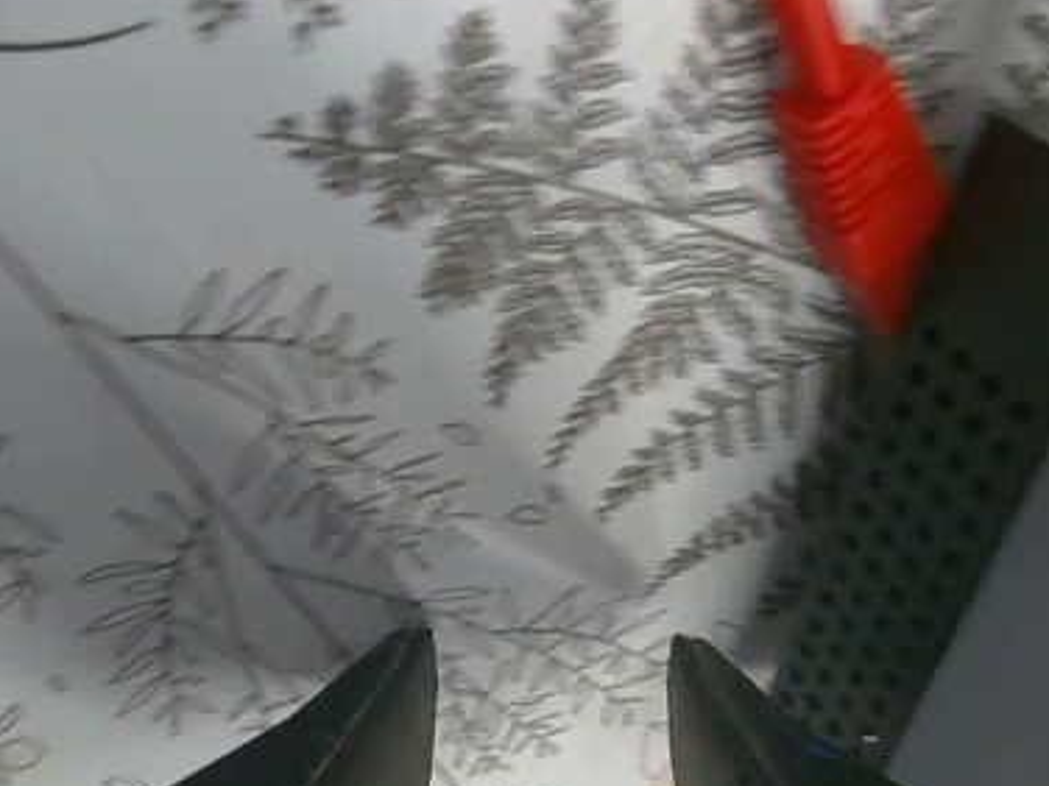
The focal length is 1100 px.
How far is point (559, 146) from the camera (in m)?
0.11
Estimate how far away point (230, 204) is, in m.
0.10
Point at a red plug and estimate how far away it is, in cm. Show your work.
Location: (871, 199)
Edge pixels: (774, 100), (884, 59)
Size in the image = sqrt((884 - 774)^2 + (100 - 59)^2) = 117 px
Real size: about 1.1 cm
Depth = focal length * real size / size in the image = 1100 * 1.1 / 117 = 10.3 cm
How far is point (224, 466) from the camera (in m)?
0.12
